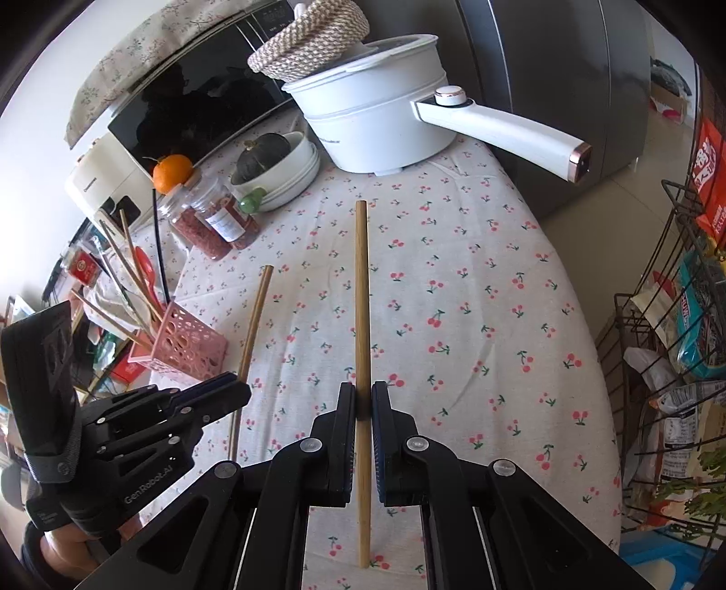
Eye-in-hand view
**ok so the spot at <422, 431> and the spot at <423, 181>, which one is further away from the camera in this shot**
spot at <423, 181>

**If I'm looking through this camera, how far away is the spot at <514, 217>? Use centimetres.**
26.0

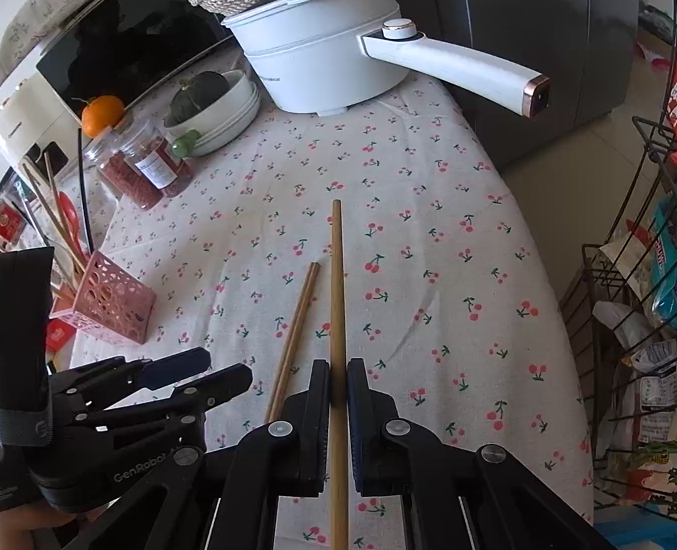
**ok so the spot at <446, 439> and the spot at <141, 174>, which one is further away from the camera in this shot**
spot at <141, 174>

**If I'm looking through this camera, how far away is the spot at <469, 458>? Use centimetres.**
6.6

